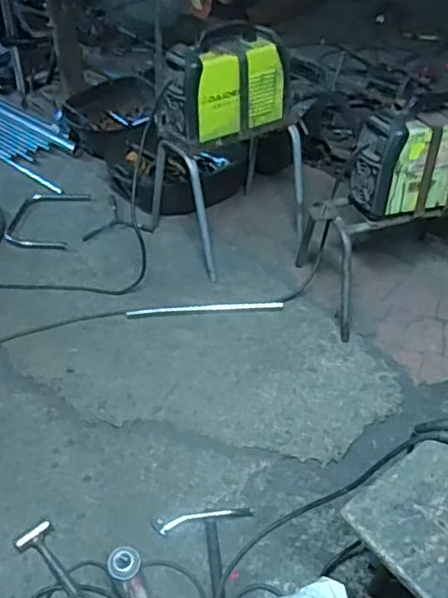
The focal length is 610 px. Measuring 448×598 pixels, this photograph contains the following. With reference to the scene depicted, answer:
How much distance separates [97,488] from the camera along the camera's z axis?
1.235 m

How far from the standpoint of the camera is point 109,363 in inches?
56.81

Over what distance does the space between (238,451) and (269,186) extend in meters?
1.025

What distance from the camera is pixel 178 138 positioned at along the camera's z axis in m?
1.492

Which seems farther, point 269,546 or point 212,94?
point 212,94

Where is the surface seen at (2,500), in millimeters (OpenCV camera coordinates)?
(-458, 416, 1215)

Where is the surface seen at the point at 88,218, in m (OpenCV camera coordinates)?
(-0.418, -0.246, 1.874)

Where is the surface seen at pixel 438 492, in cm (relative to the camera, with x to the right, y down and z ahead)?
(28.0, 25.3, 78.6)

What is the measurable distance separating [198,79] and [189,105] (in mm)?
62

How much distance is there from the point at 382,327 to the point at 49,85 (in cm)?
163.7

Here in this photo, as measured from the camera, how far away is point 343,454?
4.169ft

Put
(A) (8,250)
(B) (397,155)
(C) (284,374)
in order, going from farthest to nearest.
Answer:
(A) (8,250) > (C) (284,374) > (B) (397,155)

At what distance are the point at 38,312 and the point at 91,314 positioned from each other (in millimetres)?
141

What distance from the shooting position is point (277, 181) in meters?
2.043

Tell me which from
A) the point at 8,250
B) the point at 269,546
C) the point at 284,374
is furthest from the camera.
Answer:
the point at 8,250

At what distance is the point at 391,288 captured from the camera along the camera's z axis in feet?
5.333

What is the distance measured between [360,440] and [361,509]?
1.772 feet

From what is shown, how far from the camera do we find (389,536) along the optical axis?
2.429 feet

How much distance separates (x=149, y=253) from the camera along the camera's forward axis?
172.8 centimetres

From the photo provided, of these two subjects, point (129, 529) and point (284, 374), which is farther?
point (284, 374)

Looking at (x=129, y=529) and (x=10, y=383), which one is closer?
(x=129, y=529)

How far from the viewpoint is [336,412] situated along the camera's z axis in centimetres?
131.9

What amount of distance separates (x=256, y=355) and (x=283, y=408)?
169 millimetres
